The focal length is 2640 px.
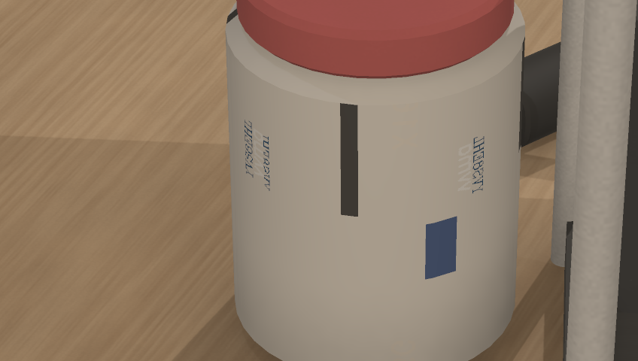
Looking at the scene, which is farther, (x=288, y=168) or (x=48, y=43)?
(x=48, y=43)

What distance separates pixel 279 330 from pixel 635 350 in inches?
11.43

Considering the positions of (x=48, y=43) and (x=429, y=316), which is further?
(x=48, y=43)

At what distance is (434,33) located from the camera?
69.7 cm

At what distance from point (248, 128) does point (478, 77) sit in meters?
0.066

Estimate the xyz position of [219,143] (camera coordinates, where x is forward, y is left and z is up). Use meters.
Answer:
(0.870, 0.033, 0.012)

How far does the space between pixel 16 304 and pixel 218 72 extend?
0.146 meters

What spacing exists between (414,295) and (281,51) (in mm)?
82

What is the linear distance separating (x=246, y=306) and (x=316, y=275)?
3.9 cm

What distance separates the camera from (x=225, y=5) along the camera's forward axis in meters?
0.946

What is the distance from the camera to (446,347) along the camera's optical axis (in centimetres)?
75.3

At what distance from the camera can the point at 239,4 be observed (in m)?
0.722

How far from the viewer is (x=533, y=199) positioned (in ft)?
2.758

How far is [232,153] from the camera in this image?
74.8 centimetres

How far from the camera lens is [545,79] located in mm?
855

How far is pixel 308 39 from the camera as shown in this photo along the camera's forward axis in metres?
0.700

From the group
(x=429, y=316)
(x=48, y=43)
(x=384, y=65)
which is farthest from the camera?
(x=48, y=43)

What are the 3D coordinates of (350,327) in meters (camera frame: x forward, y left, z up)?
(0.744, -0.009, -0.041)

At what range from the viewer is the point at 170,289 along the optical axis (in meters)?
0.802

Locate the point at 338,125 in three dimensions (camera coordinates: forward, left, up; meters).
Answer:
(0.707, -0.005, 0.015)

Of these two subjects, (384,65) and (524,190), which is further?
(524,190)

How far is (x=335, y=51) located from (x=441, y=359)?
10.7 cm

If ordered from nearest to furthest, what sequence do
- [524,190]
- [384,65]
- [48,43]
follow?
[384,65]
[524,190]
[48,43]
